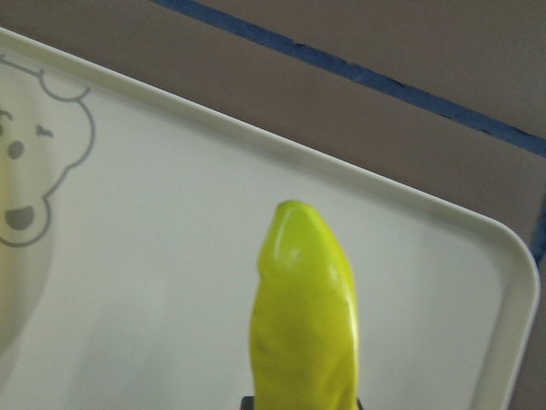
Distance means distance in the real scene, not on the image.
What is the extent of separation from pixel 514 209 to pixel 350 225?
9.3 cm

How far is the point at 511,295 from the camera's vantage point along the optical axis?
21.2cm

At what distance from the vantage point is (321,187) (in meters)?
0.221

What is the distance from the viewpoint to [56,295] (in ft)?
0.710

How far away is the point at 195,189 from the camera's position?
8.73 inches

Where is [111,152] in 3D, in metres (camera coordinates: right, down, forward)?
(-0.091, -0.031, 0.224)

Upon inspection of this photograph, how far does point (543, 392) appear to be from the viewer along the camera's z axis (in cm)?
21.1

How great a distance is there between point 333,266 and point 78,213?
0.149 meters

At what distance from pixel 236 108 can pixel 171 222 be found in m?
0.075

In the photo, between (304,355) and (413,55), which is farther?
(413,55)

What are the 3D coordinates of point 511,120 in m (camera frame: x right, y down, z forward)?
(0.136, -0.050, 0.225)

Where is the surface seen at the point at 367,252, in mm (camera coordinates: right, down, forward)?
(51, 25, 217)

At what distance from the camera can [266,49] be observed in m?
0.231

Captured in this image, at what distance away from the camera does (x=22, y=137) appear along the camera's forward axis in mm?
225

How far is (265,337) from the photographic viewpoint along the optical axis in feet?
0.462

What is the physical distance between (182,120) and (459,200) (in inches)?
6.36

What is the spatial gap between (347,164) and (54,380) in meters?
0.196

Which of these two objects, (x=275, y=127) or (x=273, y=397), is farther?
(x=275, y=127)

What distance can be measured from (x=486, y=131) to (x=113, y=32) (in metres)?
0.223

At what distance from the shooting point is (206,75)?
0.229 metres
